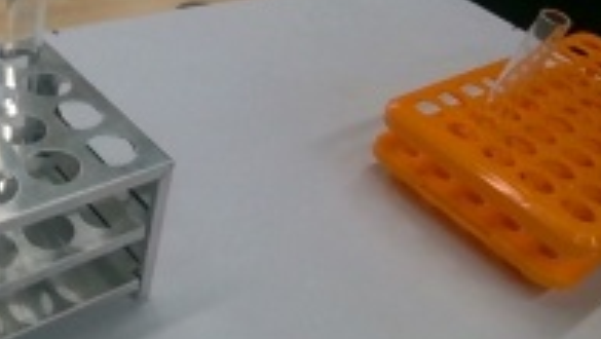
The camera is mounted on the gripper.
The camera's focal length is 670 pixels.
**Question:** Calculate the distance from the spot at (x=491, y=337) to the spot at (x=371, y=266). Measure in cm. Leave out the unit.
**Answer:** 6.2

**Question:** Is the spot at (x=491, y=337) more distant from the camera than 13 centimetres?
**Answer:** yes

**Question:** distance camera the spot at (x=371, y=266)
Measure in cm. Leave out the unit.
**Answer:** 33.6

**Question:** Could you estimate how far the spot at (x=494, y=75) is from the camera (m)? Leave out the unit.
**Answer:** 0.429

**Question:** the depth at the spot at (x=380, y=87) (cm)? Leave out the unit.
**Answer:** 48.1

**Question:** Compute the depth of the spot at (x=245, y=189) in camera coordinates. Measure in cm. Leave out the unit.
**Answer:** 35.7

